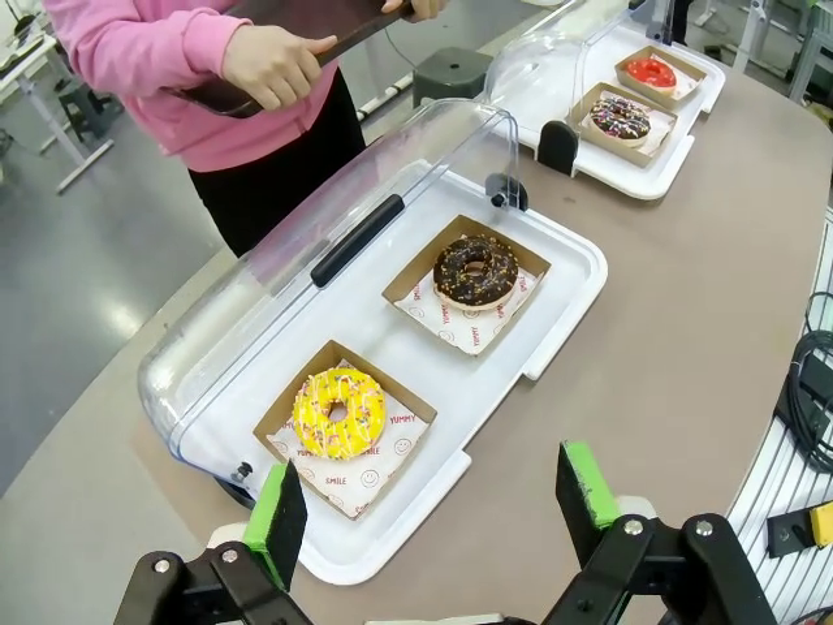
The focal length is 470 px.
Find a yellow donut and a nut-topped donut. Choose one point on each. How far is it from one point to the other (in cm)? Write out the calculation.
Yellow donut: pixel (342, 439), depth ≈ 43.7 cm
Nut-topped donut: pixel (475, 270), depth ≈ 53.2 cm
Offset across the image ≈ 22.0 cm
Depth offset = 53.2 - 43.7 = 9.5 cm
Distance = sqrt(offset across the image^2 + depth offset^2) = sqrt(22.0^2 + 9.5^2) = 24.0 cm
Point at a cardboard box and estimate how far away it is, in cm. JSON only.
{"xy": [683, 70], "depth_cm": 68.4}
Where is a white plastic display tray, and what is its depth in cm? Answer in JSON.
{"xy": [342, 552], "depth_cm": 40.3}
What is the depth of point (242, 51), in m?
0.393
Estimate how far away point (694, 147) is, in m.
0.609
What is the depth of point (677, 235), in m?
0.538
